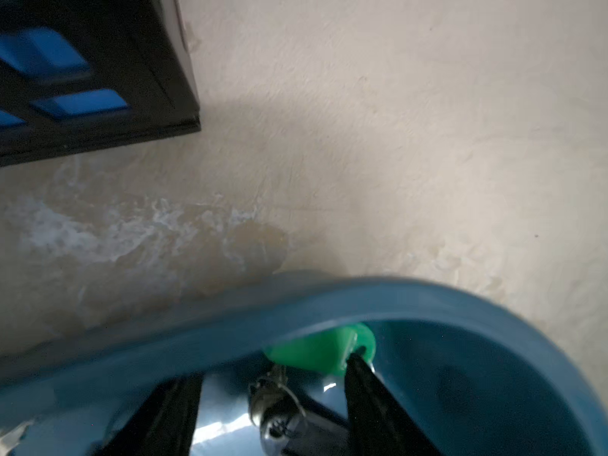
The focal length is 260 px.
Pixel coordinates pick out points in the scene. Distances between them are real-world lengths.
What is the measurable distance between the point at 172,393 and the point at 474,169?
0.446ft

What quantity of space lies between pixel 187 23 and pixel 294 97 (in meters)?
0.05

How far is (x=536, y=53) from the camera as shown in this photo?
12.2 cm

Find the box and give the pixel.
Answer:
[196,335]

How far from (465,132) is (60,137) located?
0.488 ft

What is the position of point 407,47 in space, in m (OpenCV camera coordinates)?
(0.041, -0.069, 0.108)

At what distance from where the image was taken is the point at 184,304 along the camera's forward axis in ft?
0.29

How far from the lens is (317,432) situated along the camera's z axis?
0.327 ft

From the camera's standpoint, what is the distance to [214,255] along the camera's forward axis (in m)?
0.09

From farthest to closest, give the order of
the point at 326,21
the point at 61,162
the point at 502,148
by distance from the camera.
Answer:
the point at 502,148 → the point at 326,21 → the point at 61,162

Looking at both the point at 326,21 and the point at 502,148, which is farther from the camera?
the point at 502,148

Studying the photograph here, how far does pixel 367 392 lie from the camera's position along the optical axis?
82 mm

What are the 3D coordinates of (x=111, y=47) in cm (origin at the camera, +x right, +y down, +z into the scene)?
(-4.0, -3.5, 4.7)

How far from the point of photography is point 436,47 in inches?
4.36

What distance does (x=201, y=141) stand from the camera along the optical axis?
0.09 m

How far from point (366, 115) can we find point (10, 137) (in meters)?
0.12

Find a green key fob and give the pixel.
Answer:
(314, 351)

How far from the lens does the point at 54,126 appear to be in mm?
63

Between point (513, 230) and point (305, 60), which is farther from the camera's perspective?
point (513, 230)
